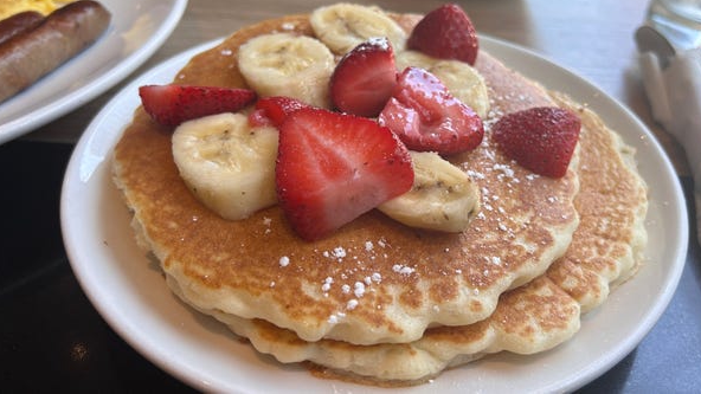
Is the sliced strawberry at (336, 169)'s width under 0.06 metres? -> yep
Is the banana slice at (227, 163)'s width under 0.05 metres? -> yep
